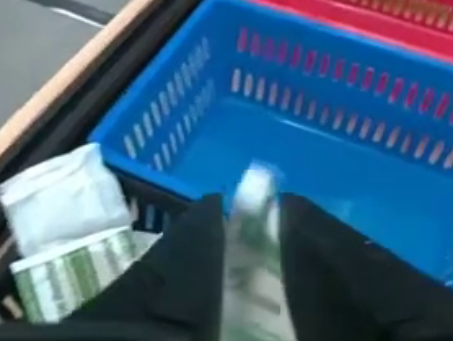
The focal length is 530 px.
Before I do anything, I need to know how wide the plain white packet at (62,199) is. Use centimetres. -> 2.7 centimetres
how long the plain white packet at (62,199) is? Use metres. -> 0.039 metres
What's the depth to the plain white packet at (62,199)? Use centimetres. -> 17.3 centimetres
